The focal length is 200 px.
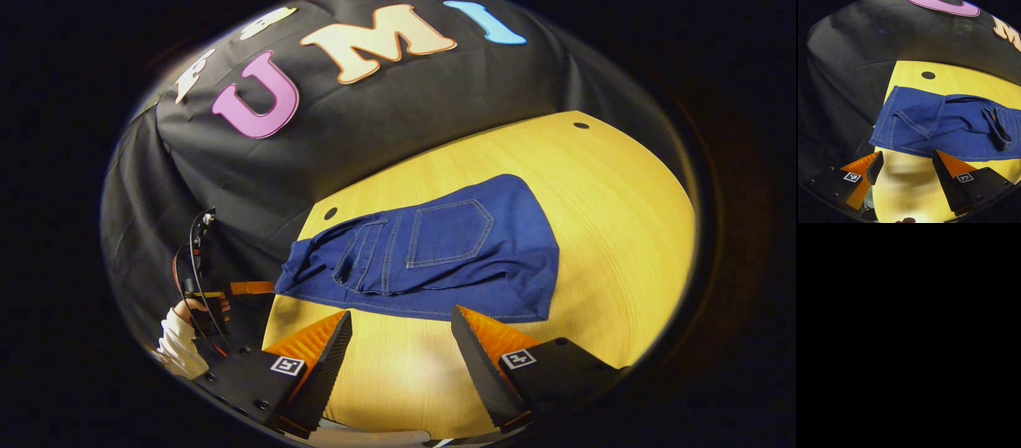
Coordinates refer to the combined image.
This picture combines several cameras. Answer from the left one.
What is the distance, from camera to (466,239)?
26.7 cm

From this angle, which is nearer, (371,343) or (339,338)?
(339,338)

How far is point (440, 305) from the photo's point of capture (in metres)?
0.258

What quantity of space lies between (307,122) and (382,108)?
0.727 ft

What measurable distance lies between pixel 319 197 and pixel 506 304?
27.48 inches

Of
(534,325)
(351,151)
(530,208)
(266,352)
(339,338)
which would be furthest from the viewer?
(351,151)

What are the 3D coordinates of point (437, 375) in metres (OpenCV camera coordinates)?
(0.050, 0.213, 0.184)

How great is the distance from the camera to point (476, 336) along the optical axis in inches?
3.70

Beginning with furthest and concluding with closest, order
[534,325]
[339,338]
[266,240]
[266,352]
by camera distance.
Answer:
[266,240] > [534,325] > [339,338] > [266,352]

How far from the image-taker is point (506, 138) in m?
0.449

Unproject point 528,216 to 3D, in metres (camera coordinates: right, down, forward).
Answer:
(0.180, -0.021, 0.237)

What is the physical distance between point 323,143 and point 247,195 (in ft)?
1.348

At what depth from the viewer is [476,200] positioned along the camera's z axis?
0.298 metres

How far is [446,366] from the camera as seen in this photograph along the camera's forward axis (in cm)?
18.9

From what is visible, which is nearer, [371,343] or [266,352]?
[266,352]

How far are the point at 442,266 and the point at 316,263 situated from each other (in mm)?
312

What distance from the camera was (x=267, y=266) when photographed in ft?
2.618

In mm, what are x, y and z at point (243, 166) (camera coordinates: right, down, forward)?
(-551, -251, 517)

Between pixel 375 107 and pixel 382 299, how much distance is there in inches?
20.89

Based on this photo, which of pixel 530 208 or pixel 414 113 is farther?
pixel 414 113

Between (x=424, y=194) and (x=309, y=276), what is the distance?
13.97 inches

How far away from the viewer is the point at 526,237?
0.223m

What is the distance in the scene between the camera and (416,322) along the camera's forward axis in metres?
0.259
